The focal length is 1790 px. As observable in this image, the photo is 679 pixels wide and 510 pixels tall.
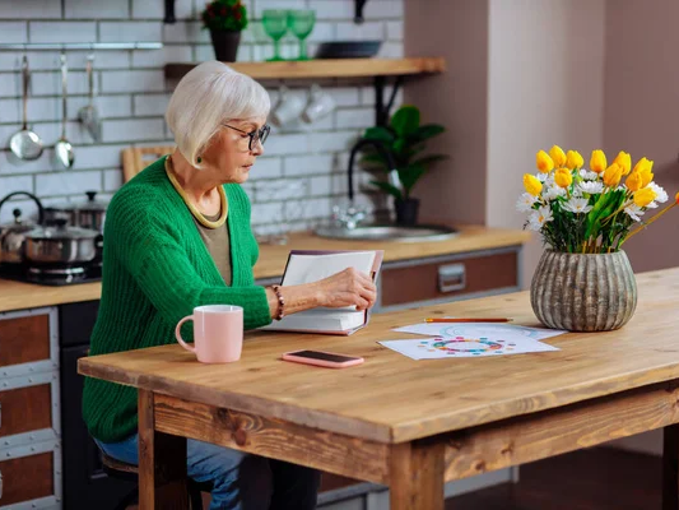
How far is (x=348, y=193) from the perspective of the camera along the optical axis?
7.14 metres

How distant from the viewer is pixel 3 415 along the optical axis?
16.2 ft

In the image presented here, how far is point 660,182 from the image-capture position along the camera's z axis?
7184mm

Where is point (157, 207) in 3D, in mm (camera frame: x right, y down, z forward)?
(-414, -109, 4073)

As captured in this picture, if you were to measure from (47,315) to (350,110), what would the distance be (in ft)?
8.02

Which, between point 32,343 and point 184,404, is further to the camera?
point 32,343

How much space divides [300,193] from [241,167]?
2370 mm

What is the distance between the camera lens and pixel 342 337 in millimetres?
3950

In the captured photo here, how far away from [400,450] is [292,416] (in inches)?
8.7

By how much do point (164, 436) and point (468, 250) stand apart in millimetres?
3010

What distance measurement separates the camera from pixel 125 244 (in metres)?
3.99

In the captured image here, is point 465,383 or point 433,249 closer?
point 465,383

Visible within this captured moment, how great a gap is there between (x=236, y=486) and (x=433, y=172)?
3540 millimetres

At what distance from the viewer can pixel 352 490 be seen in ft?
19.9

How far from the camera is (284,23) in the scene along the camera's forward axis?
21.4ft

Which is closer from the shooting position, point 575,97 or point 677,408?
point 677,408

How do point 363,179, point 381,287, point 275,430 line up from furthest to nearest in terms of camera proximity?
point 363,179
point 381,287
point 275,430

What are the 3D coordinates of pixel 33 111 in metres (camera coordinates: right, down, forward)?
(-0.99, -0.46, 5.79)

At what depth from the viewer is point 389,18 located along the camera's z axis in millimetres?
7291

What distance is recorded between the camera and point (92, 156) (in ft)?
19.7

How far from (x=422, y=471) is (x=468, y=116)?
13.7ft

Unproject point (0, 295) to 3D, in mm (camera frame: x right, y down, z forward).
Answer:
(-930, 110, 4913)

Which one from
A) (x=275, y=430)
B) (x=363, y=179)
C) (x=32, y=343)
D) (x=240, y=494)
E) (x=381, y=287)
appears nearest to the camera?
(x=275, y=430)
